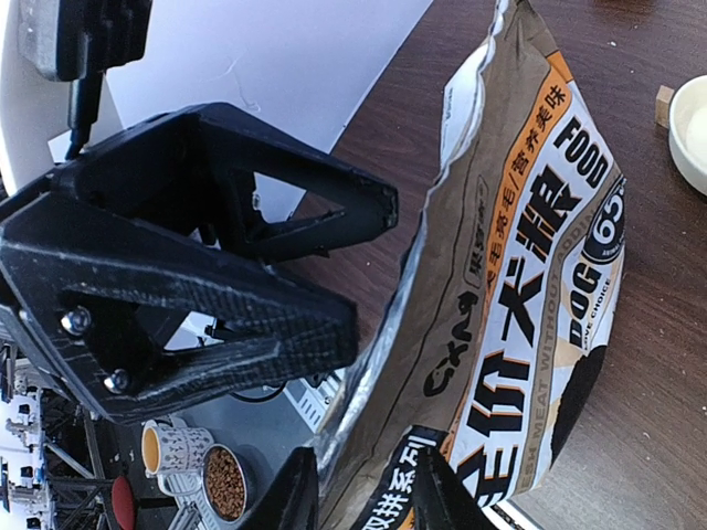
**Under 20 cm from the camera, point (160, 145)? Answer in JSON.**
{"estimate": true}

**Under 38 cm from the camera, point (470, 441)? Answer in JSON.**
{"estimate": true}

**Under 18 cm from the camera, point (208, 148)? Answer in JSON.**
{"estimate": true}

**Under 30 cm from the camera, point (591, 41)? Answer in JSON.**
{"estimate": false}

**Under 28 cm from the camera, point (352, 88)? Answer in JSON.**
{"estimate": false}

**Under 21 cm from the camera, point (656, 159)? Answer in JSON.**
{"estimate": false}

